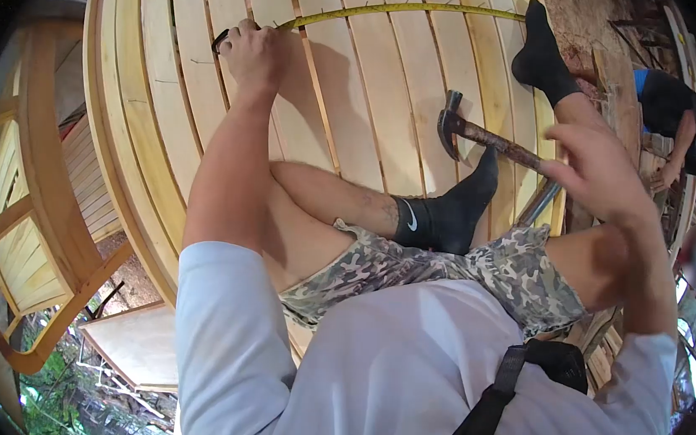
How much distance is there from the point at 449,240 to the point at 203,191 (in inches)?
15.82

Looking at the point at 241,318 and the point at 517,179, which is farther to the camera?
the point at 517,179

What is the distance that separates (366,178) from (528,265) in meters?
0.318

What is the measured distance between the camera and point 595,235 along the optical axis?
253mm

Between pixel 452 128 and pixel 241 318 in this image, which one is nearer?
pixel 241 318

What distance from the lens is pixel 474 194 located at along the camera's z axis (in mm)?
441

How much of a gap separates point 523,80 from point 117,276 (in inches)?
118.84

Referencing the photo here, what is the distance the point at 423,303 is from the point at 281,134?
13.83 inches

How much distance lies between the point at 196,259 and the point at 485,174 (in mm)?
465

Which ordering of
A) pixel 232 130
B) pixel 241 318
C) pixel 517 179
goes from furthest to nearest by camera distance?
pixel 517 179, pixel 232 130, pixel 241 318

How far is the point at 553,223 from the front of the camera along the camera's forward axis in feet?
1.737

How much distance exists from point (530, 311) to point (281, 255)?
395 mm

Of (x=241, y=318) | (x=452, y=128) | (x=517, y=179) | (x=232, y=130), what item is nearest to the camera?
(x=241, y=318)

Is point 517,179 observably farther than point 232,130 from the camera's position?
Yes

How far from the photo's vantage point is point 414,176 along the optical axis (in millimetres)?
473

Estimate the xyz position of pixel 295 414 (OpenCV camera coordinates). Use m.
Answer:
(-0.042, 0.151, 0.153)

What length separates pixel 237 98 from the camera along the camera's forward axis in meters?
0.289

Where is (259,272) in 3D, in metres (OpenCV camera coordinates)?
(-0.078, 0.048, 0.214)

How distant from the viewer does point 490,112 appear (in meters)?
0.435

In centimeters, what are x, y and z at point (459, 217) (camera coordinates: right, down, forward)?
(20.5, -0.2, 44.5)

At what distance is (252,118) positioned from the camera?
28.2 centimetres

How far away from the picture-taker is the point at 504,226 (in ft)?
1.763

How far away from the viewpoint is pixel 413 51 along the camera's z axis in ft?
1.260
